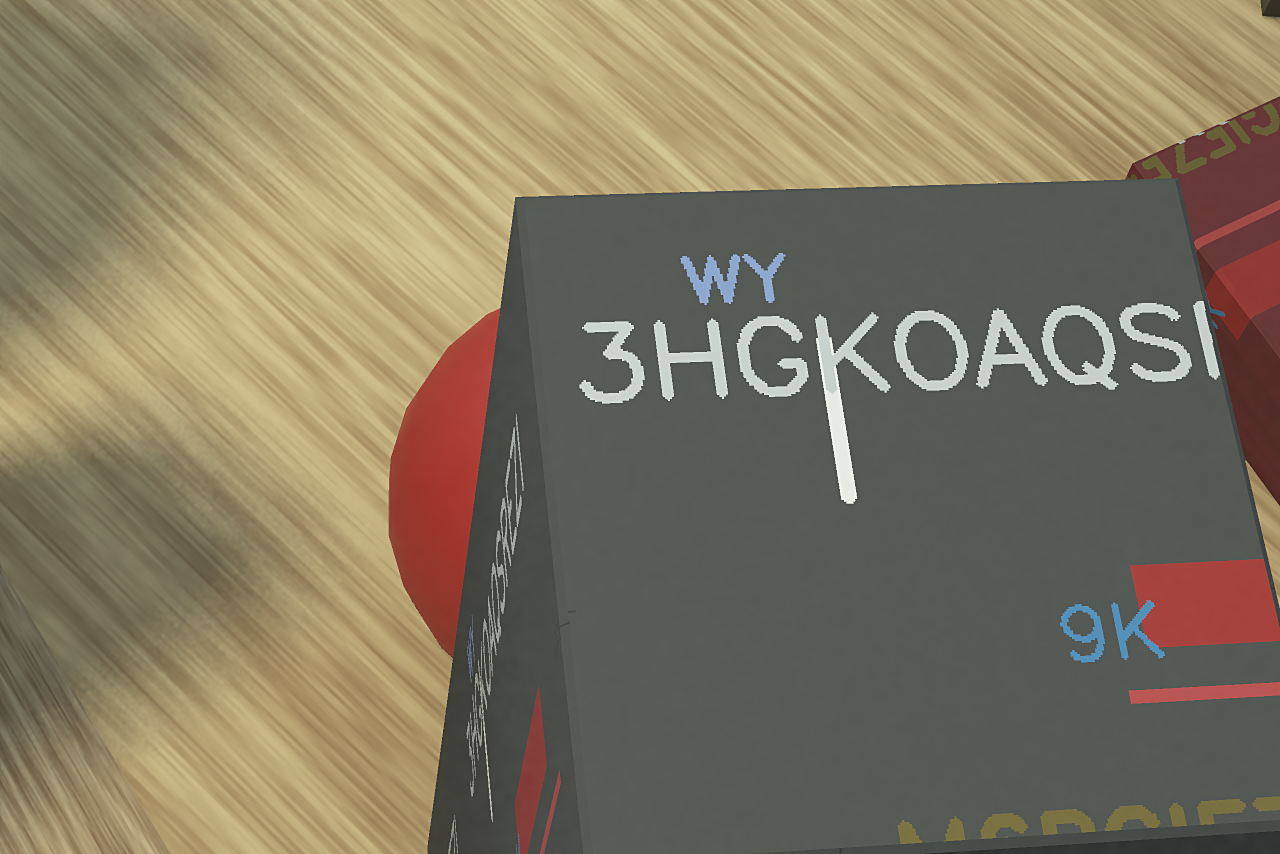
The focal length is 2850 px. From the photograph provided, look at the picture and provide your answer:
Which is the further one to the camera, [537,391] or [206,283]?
[206,283]

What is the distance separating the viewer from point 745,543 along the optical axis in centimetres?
27.6

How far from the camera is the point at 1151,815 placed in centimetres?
26.7

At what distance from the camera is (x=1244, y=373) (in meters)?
0.500

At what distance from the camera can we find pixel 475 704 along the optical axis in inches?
14.25

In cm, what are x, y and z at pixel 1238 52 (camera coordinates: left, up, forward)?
(-11.7, 7.3, 55.7)

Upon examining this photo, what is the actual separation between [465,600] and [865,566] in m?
0.105

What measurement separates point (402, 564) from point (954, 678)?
7.38 inches

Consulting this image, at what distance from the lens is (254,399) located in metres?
0.495

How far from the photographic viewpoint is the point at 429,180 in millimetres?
521

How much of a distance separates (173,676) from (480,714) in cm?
12.7

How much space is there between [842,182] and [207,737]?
0.160 metres

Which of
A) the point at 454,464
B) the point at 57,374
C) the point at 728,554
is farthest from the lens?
the point at 57,374

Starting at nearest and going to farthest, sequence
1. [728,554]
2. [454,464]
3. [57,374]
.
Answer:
[728,554], [454,464], [57,374]

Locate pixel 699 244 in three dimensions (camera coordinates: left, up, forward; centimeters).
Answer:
(-0.6, 1.9, 29.2)

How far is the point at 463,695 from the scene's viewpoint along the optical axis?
37.9cm

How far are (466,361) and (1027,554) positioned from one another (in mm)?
176

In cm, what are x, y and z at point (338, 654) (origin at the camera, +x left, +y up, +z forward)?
(5.0, -3.8, 47.4)

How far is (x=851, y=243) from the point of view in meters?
0.294

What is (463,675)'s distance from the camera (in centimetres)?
37.8

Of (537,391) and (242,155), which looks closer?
(537,391)

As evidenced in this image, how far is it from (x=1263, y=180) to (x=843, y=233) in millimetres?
230
